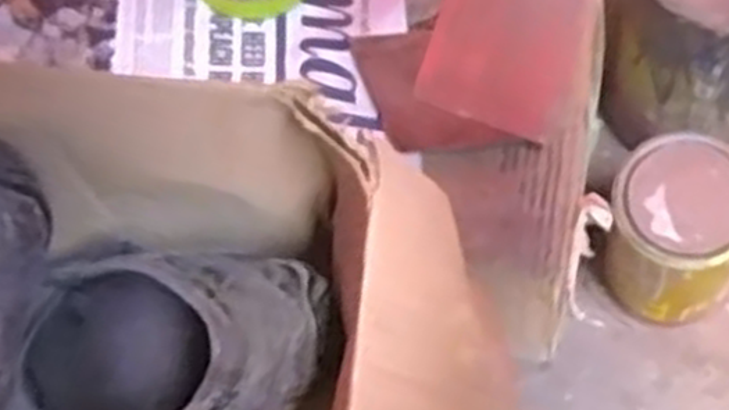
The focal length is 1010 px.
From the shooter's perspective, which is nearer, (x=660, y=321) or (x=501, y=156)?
(x=501, y=156)

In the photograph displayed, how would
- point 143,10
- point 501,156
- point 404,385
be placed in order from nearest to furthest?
1. point 404,385
2. point 501,156
3. point 143,10

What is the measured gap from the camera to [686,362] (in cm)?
76.1

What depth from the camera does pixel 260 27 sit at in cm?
74.4

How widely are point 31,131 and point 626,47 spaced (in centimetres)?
43.5

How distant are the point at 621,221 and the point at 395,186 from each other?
0.956 ft

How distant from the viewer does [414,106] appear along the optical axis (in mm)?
682

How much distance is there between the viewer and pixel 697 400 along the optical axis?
74.8cm

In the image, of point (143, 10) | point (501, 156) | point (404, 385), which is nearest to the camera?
point (404, 385)

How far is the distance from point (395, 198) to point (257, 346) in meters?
0.090

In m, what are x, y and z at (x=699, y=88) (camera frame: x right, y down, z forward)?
(0.242, -0.087, 0.719)

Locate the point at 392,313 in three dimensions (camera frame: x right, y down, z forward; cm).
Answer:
(1.2, 4.6, 43.3)

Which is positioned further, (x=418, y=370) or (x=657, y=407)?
(x=657, y=407)

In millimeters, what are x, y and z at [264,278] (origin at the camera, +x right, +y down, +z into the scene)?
(-45, 35, 486)

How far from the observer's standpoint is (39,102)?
19.56 inches

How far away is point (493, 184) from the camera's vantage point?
2.169 feet

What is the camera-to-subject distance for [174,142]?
1.680ft

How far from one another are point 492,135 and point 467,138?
0.055ft

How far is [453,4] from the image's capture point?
0.720 m

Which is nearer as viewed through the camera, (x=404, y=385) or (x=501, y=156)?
(x=404, y=385)

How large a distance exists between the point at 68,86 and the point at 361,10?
0.934 feet

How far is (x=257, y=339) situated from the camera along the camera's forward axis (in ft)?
1.523

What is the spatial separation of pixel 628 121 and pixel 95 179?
0.428 metres
